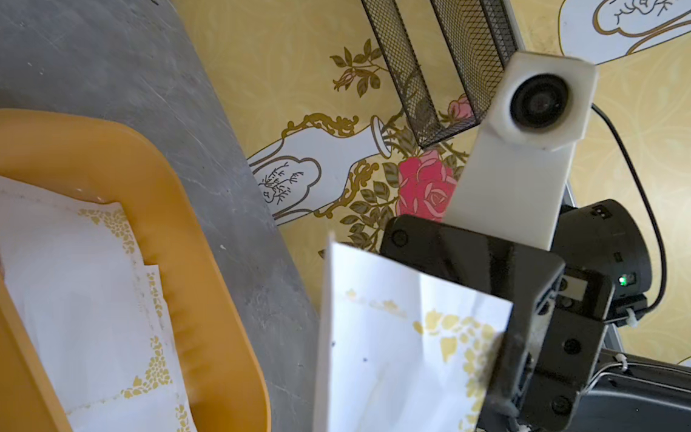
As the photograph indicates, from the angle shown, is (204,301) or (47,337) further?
(204,301)

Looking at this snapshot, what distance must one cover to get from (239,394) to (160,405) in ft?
0.21

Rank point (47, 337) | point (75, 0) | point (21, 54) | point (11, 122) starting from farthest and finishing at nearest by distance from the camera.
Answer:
point (75, 0) → point (21, 54) → point (47, 337) → point (11, 122)

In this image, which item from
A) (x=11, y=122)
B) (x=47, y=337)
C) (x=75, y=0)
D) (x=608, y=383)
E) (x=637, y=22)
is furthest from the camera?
(x=637, y=22)

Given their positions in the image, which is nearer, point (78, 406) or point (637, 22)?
point (78, 406)

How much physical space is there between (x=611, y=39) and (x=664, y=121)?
13.0cm

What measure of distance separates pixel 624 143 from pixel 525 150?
1.928 ft

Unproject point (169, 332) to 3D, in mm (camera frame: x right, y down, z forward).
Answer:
(-137, 84, 297)

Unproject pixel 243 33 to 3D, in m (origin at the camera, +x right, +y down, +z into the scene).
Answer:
(-0.164, -0.268, 0.651)

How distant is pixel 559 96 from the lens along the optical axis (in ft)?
0.46

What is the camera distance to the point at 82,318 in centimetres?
23.6

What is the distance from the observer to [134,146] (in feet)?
0.93

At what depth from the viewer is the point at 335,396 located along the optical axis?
0.285 ft

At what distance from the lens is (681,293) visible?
658 mm

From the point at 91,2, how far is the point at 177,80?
12.2 cm

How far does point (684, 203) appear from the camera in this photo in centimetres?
63.4

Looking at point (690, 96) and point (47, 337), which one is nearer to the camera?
point (47, 337)

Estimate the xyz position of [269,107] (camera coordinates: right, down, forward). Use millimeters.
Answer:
(-127, -164, 669)

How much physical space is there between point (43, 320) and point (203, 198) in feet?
0.84

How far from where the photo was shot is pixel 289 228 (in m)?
0.71

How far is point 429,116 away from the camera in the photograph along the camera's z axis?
636mm

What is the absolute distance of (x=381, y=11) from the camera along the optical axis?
58.8 centimetres

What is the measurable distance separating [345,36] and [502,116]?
1.790 feet
